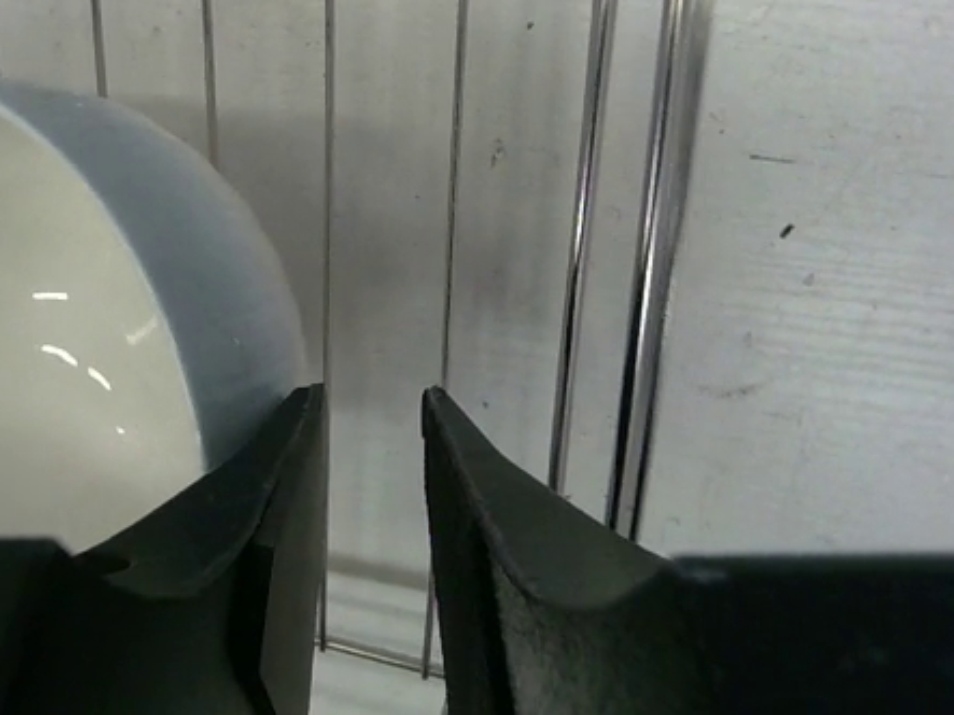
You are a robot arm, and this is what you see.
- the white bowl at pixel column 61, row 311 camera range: 18.2 centimeters.
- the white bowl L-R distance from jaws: 6.7 centimeters left.
